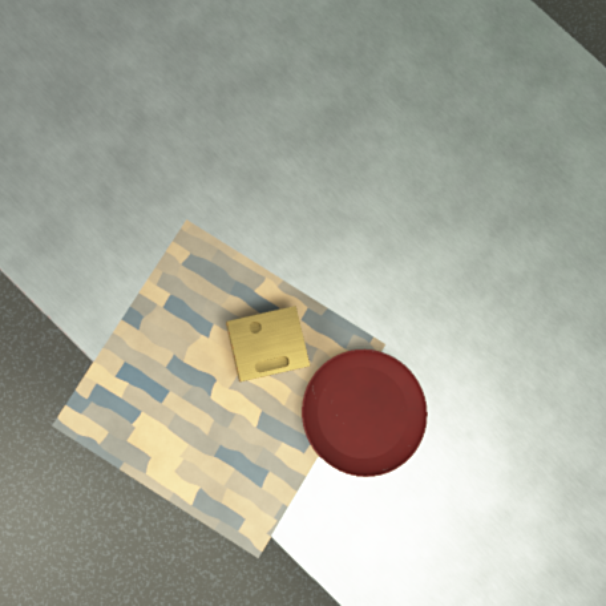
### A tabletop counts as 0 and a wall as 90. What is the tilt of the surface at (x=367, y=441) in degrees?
0°

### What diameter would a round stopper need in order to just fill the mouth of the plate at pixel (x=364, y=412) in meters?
0.16 meters

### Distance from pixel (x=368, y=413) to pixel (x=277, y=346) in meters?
0.16 meters

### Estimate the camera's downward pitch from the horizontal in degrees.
80°

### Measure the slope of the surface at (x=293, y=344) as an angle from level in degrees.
0°

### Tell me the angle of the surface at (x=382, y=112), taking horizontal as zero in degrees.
0°

